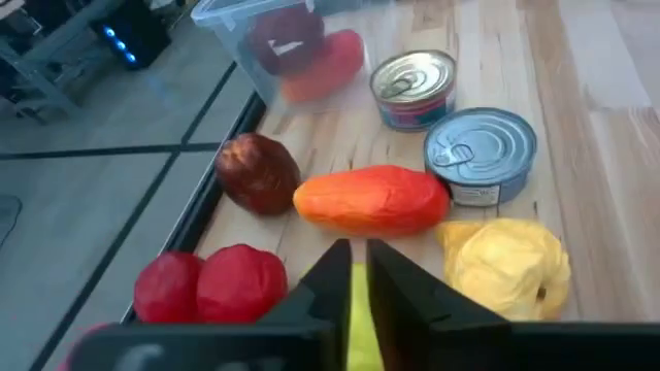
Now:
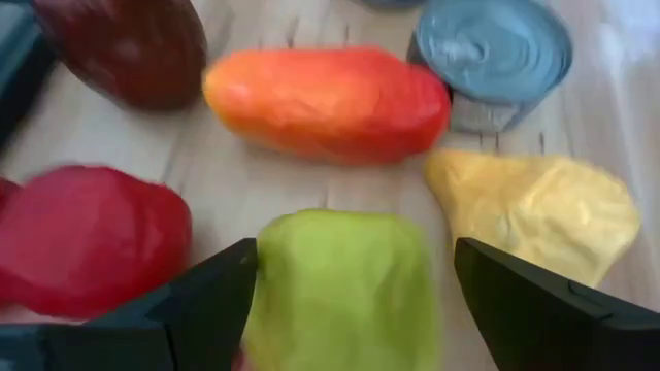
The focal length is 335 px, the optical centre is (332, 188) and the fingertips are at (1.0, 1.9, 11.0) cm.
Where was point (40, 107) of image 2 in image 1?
[214, 218]
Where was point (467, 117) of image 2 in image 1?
[463, 198]
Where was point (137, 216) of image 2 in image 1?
[258, 269]
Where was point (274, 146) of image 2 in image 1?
[336, 229]
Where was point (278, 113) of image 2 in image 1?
[334, 210]
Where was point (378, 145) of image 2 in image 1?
[397, 223]
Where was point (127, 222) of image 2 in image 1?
[253, 272]
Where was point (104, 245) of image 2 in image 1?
[244, 282]
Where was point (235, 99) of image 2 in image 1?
[310, 205]
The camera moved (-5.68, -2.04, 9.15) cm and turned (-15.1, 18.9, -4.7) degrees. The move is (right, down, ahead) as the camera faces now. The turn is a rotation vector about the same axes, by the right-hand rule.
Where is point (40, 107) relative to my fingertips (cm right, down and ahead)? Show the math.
Same point in image 1: (214, 218)
Lens distortion: small, but there's too little parallax to triangulate reliably
Depth by eye ≈ 19.7 cm
Right of the camera ≈ -17.4 cm
Down from the camera ≈ -4.8 cm
From the fingertips = (right, down, depth) - fingertips = (-17.4, -4.8, 19.7) - (1.0, 1.9, 11.0) = (-18.4, -6.7, 8.7) cm
Would the fingertips close on that exact spot? no
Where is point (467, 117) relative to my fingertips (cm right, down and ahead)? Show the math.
Same point in image 1: (463, 198)
Lens distortion: small
Without the rotation = (463, 198) rotated by (15.1, -18.9, 4.7) degrees = (350, 116)
Disparity in x = 350 - 467 = -117 px
Pixels from centre = 350 - 332 = 18 px
Depth = (focal length × move right - pixels from centre × move ahead) / disparity = (335 × (-5.68) - 18 × 9.15) / (-117) = (-1902.8 - 164.7) / (-117) = -2067.5 / (-117) = 17.7 cm
Right of the camera = (x - centre x) × depth / focal length = (467 - 332) × 17.7 / 335 = 7.1 cm
Down from the camera = (y - centre y) × depth / focal length = (117 - 188) × 17.7 / 335 = -3.8 cm
From the fingertips = (right, down, depth) - fingertips = (7.1, -3.8, 17.7) - (1.0, 1.9, 11.0) = (6.1, -5.7, 6.7) cm
Would the fingertips close on that exact spot? no
